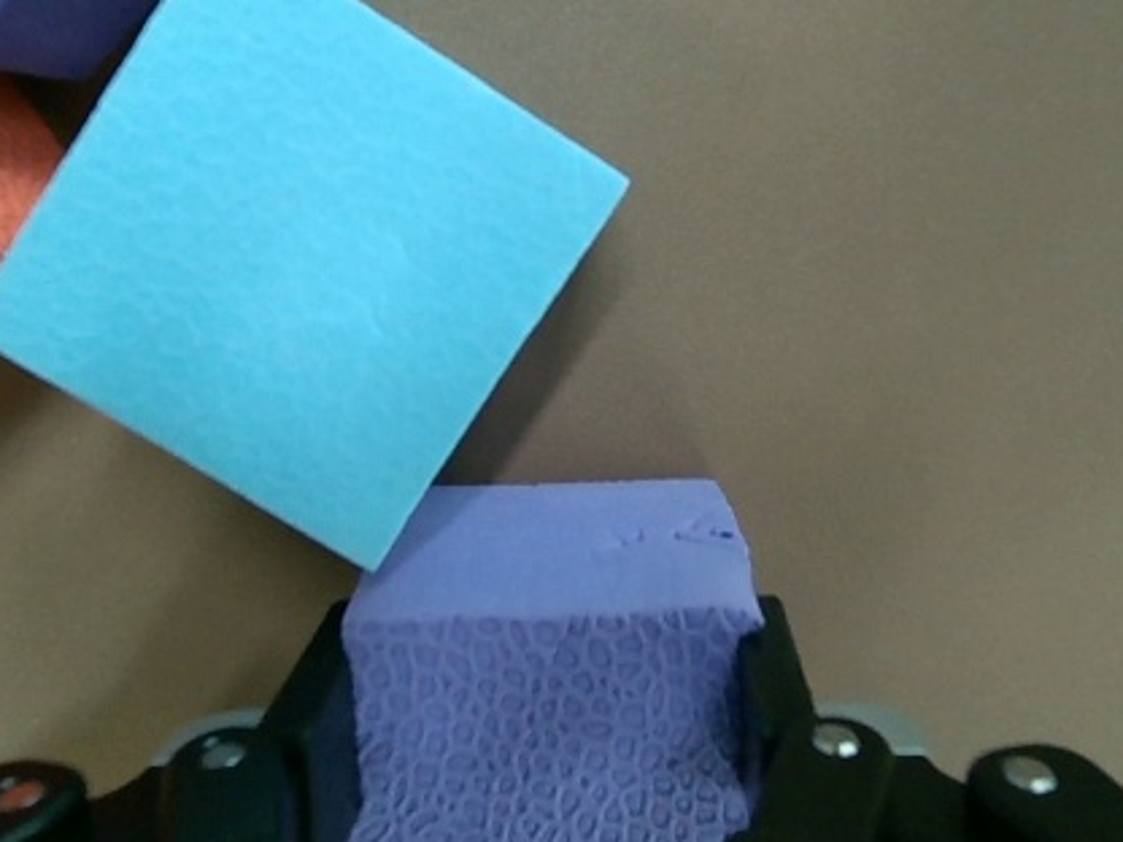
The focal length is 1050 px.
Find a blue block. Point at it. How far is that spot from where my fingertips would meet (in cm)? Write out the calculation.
Where the fingertips would meet: at (555, 646), depth ≈ 16.4 cm
Blue block: at (303, 236), depth ≈ 12.7 cm
Forward = object depth − fingertip depth = 12.7 − 16.4 = -3.7 cm
Right of the fingertips ≈ -2.8 cm
Down from the fingertips ≈ -6.3 cm
Total distance = √(forward² + right² + down²) = √((-3.7)² + (-2.8)² + (-6.3)²) = 7.8 cm
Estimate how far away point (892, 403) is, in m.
0.20
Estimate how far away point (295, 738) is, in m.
0.12
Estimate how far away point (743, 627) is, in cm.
14.1
